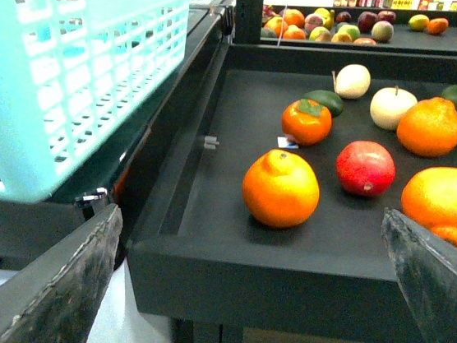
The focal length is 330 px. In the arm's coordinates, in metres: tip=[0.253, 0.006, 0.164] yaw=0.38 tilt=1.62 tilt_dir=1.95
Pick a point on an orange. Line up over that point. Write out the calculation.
Orange: at (280, 187)
Where the gripper would land: below the image
Gap right in the image ≈ 0.066 m
Gap up in the image ≈ 0.246 m
Image right, in the arm's axes = (cos(yaw), sin(yaw)) = (cos(0.38), sin(0.38)) = (0.929, 0.371)
Image up, in the arm's axes = (-sin(yaw), cos(yaw)) = (-0.371, 0.929)
Move = gap right × image right + gap up × image up = 0.066 × (0.929, 0.371) + 0.246 × (-0.371, 0.929) = (-0.030, 0.253) m
Goal = tip + move = (0.253, 0.006) + (-0.030, 0.253) = (0.223, 0.259) m
Distance to move = √((-0.030)² + 0.253²) = 0.255 m
Lined up already (within 0.02 m)? 0.255 ≥ 0.02, so no
